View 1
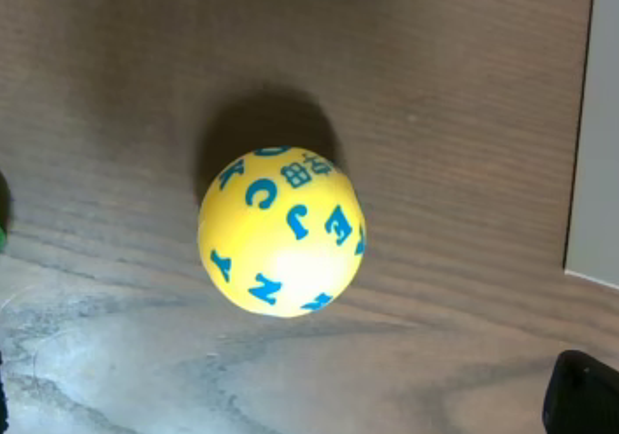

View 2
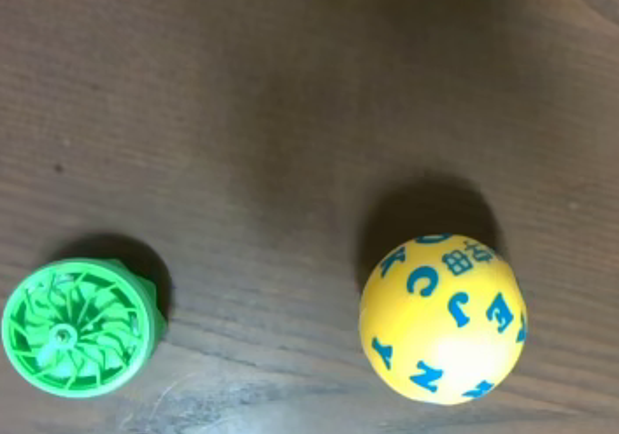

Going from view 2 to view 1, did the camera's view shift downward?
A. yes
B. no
A
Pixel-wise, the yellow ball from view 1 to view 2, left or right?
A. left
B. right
B
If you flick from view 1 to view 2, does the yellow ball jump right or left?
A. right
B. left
A
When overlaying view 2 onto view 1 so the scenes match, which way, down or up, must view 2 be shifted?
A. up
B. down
A
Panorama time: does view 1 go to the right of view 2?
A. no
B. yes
B
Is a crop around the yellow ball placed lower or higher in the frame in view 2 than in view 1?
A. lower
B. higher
A
